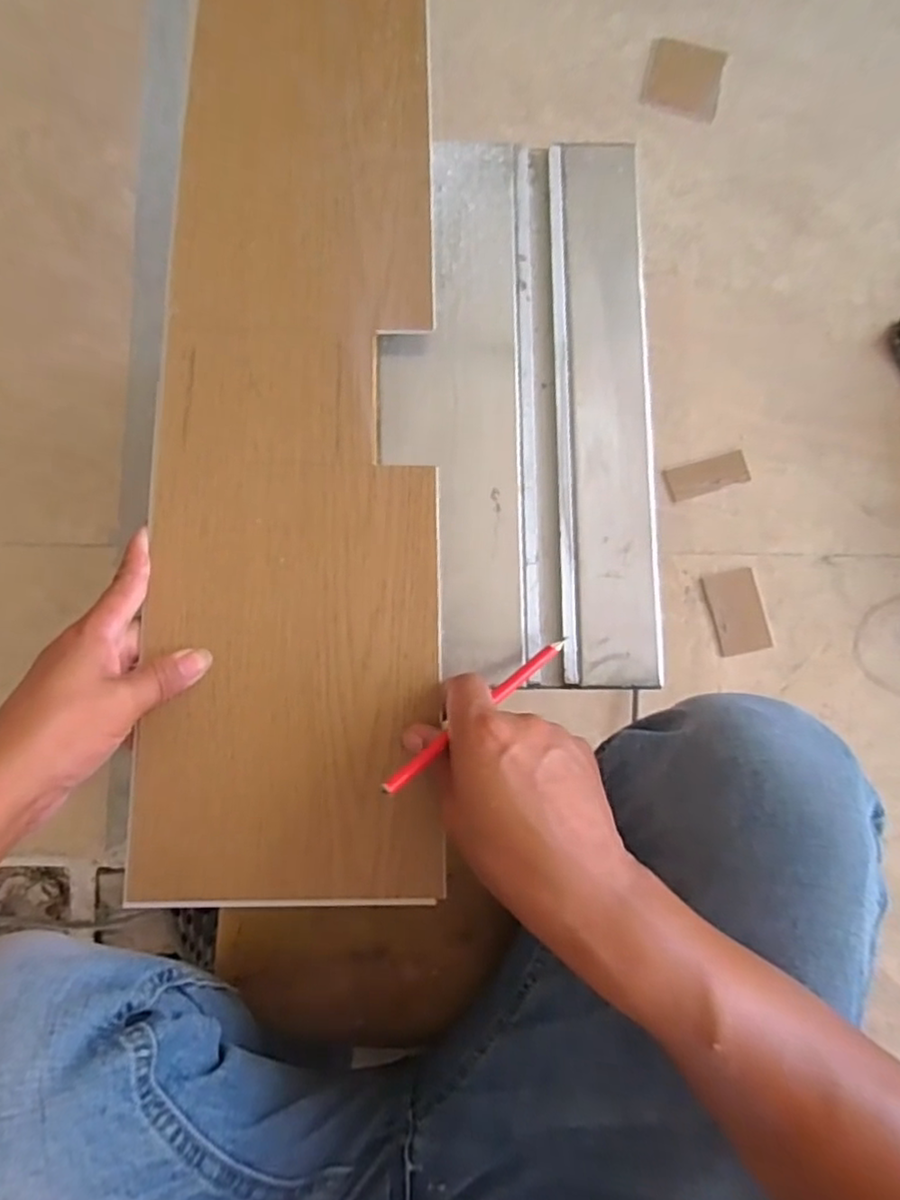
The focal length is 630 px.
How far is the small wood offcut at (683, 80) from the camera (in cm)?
77.6
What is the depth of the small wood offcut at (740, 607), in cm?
69.4
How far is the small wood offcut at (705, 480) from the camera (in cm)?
71.6
